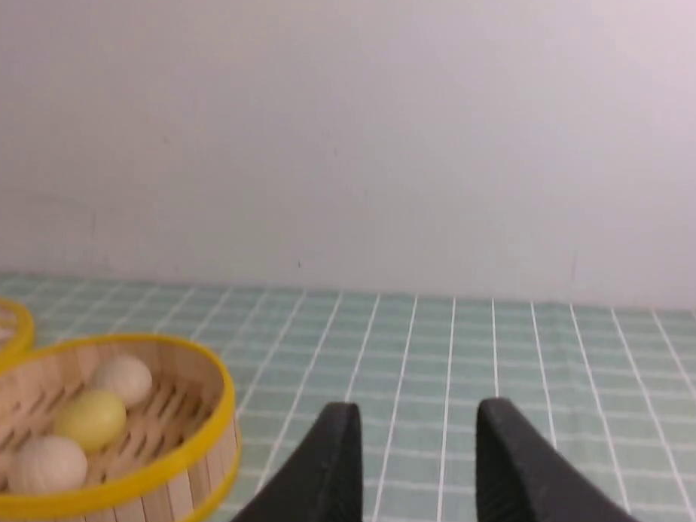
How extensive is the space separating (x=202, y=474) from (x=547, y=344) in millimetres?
402

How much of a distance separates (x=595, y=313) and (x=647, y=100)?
0.249 metres

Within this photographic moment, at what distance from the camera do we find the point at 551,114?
0.735 metres

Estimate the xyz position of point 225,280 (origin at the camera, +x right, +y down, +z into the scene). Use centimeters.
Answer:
(-16.0, 2.6, 90.9)

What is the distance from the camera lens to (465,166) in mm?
779

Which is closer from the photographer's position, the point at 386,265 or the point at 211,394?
the point at 211,394

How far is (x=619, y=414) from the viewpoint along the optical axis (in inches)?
24.14

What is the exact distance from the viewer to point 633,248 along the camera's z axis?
2.564ft

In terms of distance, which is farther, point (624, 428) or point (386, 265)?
point (386, 265)

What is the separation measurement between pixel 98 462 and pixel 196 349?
126 mm

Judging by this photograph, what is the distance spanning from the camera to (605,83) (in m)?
0.711

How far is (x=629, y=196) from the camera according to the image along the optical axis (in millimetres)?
756

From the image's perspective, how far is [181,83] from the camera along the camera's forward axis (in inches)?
31.66

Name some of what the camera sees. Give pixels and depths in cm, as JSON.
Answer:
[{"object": "basket", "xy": [82, 505], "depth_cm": 45.2}]

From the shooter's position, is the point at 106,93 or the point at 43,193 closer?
the point at 106,93

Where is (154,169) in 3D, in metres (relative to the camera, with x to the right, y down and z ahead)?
(-0.236, -0.112, 0.860)

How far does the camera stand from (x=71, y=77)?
2.709 feet

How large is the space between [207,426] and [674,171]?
21.98 inches
